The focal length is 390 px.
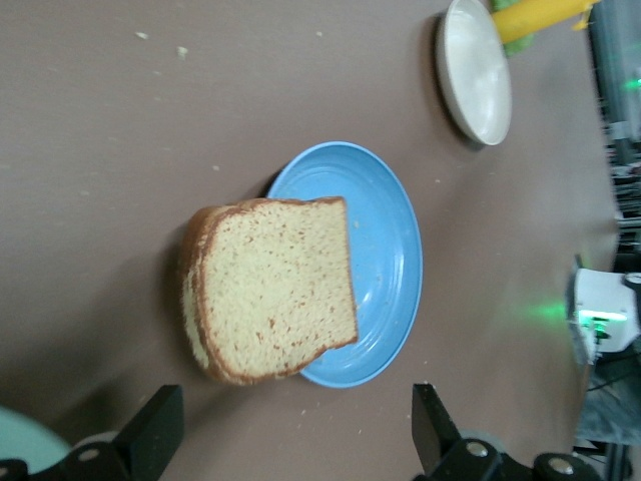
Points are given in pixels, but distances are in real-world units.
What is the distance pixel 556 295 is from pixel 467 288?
400mm

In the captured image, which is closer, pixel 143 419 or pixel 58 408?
pixel 143 419

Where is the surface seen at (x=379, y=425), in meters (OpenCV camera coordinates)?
(0.053, 0.173, 0.371)

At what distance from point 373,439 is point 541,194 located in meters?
0.62

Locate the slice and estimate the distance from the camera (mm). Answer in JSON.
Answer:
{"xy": [271, 291], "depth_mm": 226}

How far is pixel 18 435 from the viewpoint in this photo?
0.17 meters

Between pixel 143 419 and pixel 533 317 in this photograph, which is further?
pixel 533 317

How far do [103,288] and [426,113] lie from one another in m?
0.40

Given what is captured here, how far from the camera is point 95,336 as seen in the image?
209 millimetres

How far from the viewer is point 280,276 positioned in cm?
23.4

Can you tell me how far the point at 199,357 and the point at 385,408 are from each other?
241 mm

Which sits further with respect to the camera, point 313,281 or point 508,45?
point 508,45

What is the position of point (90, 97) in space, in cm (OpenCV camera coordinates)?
(-13.1, -8.3, 21.6)

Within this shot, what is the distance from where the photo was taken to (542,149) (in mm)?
785

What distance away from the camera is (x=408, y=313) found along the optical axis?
37.9 cm

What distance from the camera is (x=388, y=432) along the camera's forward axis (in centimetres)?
38.0

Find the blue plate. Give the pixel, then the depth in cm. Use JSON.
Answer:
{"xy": [390, 231], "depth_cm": 38.4}

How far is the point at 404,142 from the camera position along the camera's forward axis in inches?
17.05

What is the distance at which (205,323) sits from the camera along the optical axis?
0.627 ft
